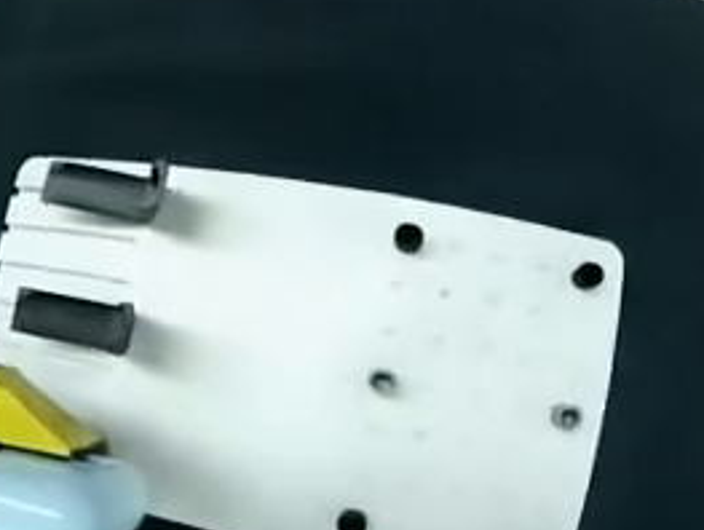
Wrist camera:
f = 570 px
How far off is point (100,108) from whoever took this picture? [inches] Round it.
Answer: 11 in
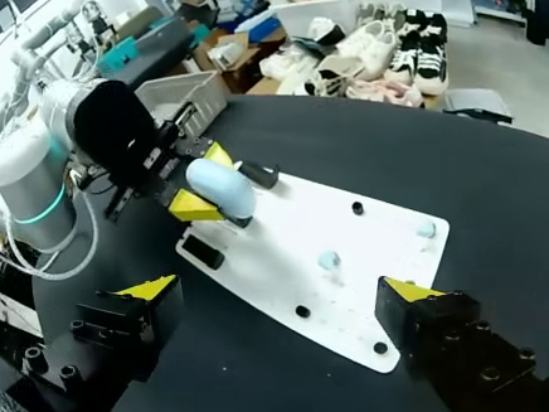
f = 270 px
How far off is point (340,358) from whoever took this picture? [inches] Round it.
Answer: 8 in
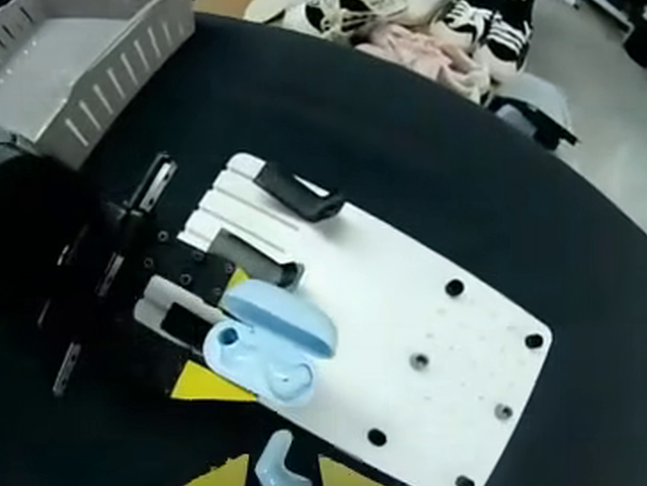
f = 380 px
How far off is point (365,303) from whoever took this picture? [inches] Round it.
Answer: 10 in
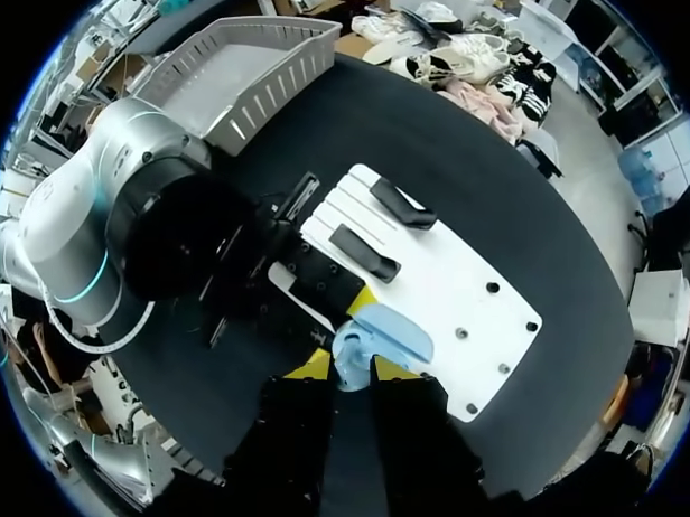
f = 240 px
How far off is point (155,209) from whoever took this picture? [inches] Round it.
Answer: 3 in
